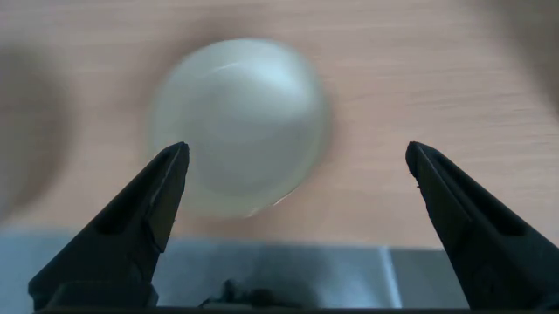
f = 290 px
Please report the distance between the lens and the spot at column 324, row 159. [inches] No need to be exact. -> ~8 inches
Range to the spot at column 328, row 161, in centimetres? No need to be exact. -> ~20 centimetres
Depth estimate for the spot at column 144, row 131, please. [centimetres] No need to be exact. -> ~23 centimetres
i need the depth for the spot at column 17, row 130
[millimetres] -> ~248 millimetres
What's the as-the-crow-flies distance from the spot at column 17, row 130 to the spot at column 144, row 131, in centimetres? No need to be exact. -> ~12 centimetres
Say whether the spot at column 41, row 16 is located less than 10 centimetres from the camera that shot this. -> nope
